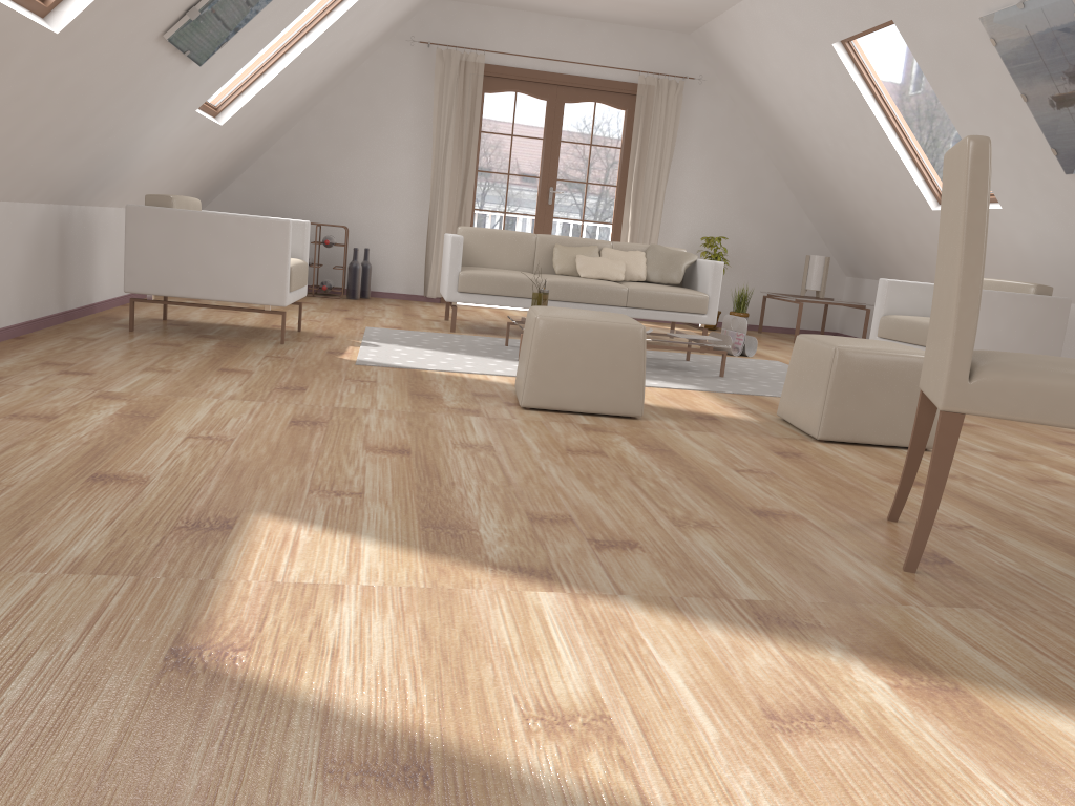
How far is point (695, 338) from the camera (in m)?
5.491
